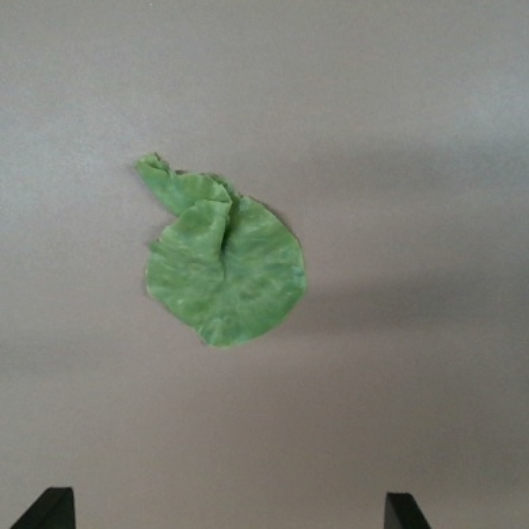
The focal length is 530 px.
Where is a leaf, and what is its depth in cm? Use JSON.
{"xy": [225, 269], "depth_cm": 37.7}
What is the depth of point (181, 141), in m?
0.356
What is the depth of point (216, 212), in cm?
35.3
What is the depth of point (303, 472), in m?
0.428
